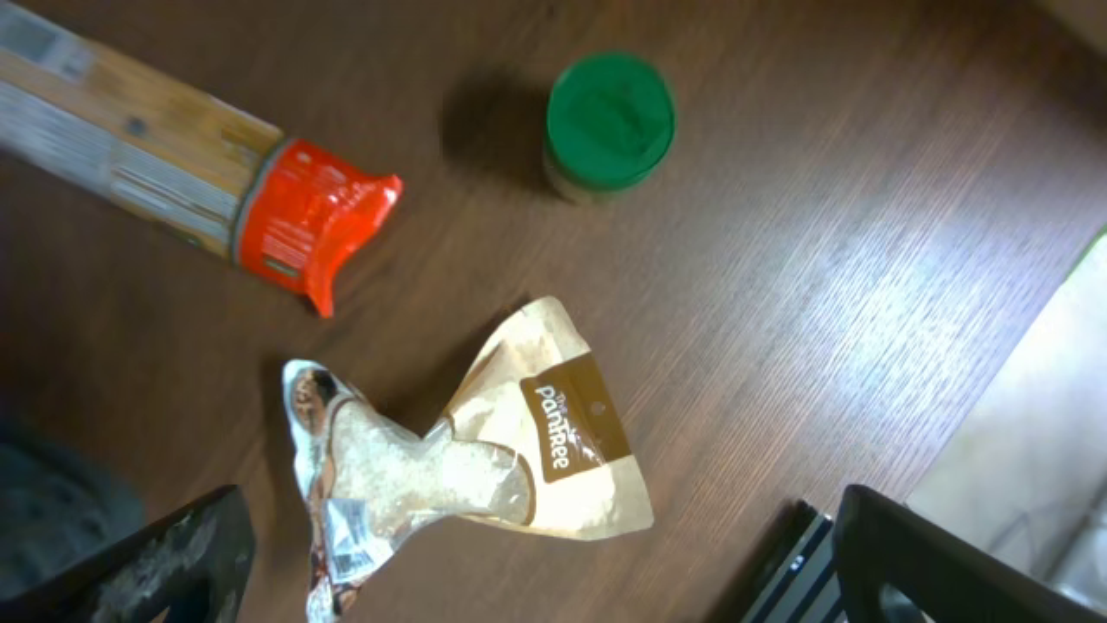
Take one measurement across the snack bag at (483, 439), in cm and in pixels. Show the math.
Actual size ≈ 19.1 cm
Edges: (301, 494), (611, 402)
Size in pixels = sqrt((611 - 301)^2 + (494 - 402)^2) = 323 px
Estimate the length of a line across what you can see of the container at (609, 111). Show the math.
Actual size ≈ 6.4 cm
Edges: (547, 127), (675, 127)
Size in pixels = 675 - 547 = 128 px
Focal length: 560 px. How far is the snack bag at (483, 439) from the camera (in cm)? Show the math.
Depth = focal length * actual size / size in pixels = 560 * 19.1 / 323 = 33.1 cm
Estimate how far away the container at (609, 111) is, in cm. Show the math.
Depth = focal length * actual size / size in pixels = 560 * 6.4 / 128 = 28.0 cm
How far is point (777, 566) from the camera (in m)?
0.373
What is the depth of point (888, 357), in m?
0.378
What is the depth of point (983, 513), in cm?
130.8
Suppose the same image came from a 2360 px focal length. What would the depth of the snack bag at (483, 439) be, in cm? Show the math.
Depth = focal length * actual size / size in pixels = 2360 * 19.1 / 323 = 139.6 cm
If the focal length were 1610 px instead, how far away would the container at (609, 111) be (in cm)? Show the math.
Depth = focal length * actual size / size in pixels = 1610 * 6.4 / 128 = 80.5 cm
